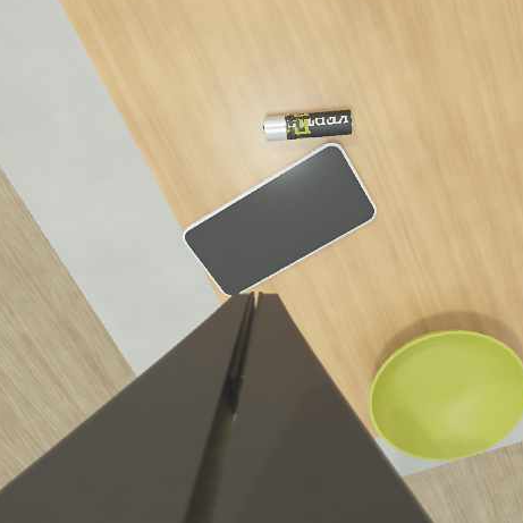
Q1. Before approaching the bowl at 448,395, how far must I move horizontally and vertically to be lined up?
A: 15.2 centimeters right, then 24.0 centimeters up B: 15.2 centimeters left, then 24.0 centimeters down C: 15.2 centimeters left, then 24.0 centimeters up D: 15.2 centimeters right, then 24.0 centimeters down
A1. D

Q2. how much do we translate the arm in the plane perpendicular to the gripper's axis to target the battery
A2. 1.5 centimeters right, then 1.7 centimeters up

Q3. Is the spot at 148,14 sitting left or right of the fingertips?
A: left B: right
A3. A

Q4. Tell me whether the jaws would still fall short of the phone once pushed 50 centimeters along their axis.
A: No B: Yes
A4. A

